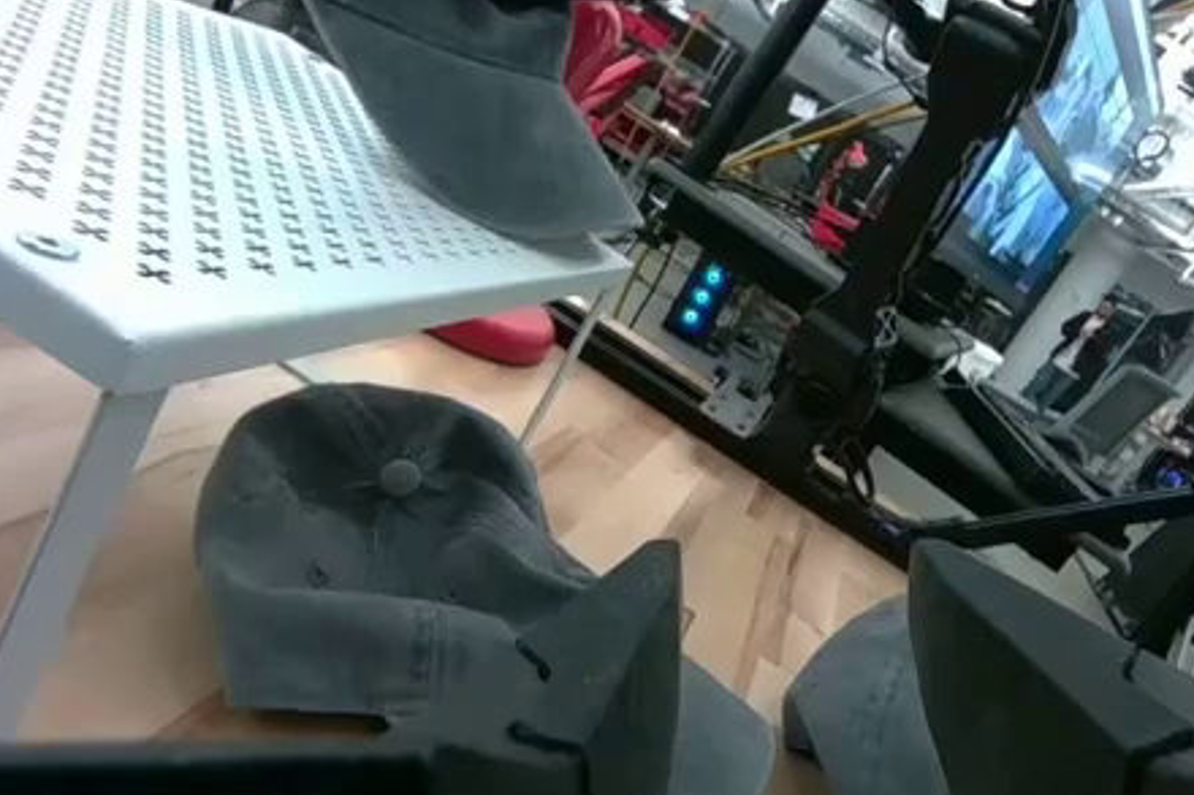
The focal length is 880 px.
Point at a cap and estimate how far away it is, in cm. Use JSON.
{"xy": [449, 61], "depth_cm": 35.2}
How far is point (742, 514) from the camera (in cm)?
70.0
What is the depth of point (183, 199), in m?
0.232
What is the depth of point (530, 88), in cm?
36.7
